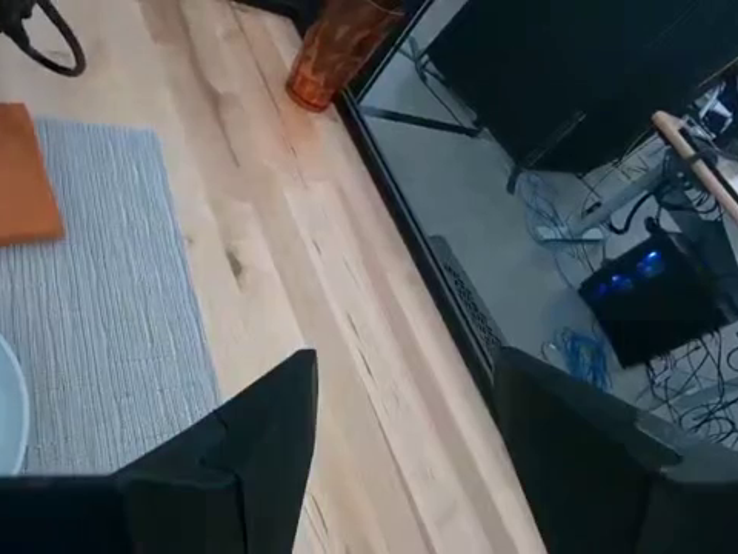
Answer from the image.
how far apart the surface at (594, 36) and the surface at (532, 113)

That's roughly 0.48 meters.

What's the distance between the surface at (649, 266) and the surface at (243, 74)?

Straight line: 2.34 meters.

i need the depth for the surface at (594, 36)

Estimated at 2.57 meters.

